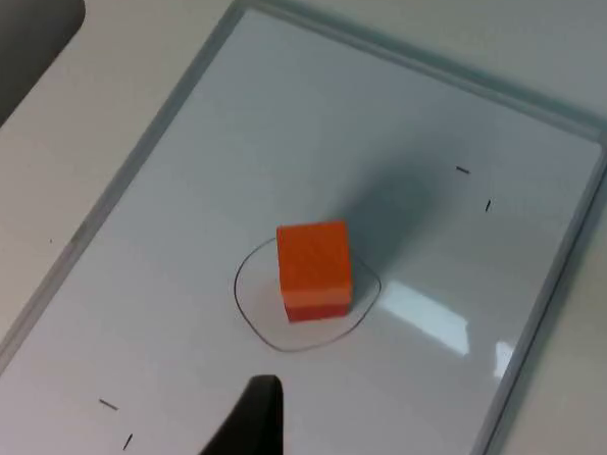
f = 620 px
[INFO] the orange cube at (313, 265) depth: 0.43 metres.
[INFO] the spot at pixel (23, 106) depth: 0.62 metres.
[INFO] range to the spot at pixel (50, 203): 0.58 metres.
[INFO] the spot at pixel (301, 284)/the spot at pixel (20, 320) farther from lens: The spot at pixel (20, 320).
